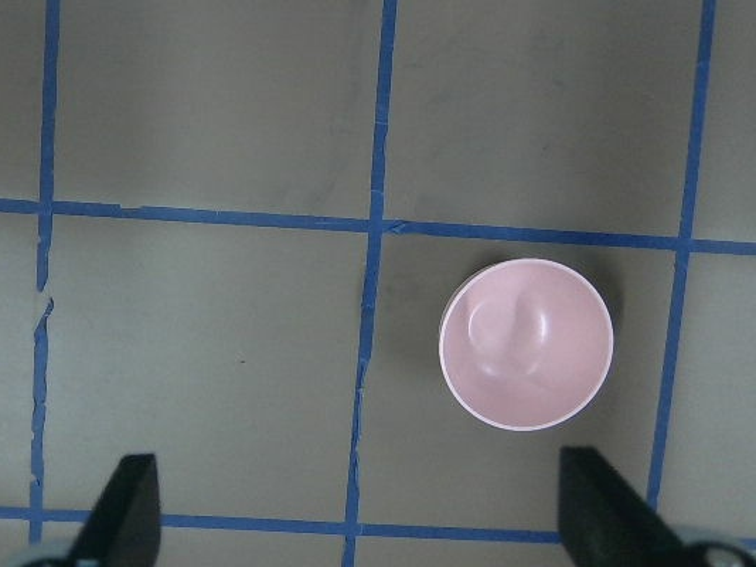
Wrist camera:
- what's the forward distance to the bowl seen at (x=527, y=333) from the fingertips along the gripper's pointing direction
Measure in millimetres. Roughly is fine.
- around 337 mm
- On which side, left or right, of the fingers is the bowl seen at (x=527, y=333)?
- right
